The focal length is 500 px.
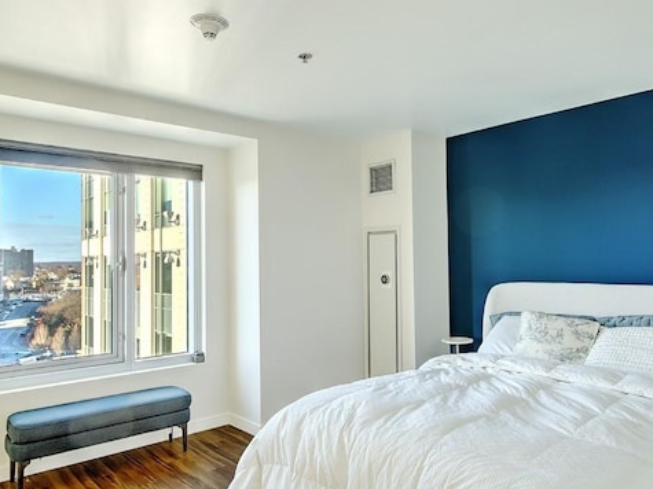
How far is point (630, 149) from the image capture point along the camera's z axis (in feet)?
10.9

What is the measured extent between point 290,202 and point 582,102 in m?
2.34

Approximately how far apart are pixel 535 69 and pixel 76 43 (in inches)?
97.5

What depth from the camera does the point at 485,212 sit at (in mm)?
4198

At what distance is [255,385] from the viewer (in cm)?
404

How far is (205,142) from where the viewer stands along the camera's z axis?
4145 mm

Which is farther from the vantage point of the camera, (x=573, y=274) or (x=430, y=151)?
(x=430, y=151)

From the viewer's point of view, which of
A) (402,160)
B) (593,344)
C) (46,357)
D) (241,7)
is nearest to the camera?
(241,7)

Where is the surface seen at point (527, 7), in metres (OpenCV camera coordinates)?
(0.89, -1.05, 2.18)

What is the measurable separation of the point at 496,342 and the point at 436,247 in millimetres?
1129

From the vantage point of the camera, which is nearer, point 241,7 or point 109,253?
point 241,7

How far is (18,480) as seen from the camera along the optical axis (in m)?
3.05

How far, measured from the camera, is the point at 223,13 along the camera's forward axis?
2246 mm

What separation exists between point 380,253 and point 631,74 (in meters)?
2.34

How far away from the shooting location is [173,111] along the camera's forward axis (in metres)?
3.60

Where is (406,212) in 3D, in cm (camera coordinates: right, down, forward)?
(68, -27, 424)

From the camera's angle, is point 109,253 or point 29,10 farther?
point 109,253

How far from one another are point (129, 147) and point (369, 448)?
297 centimetres

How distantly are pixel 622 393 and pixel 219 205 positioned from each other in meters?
3.26

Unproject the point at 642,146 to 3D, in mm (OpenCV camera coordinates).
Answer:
(2131, -663, 3269)

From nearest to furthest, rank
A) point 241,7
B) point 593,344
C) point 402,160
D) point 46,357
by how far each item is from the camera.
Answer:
1. point 241,7
2. point 593,344
3. point 46,357
4. point 402,160

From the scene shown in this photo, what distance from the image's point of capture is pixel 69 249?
12.4ft

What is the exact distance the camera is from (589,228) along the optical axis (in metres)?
3.55
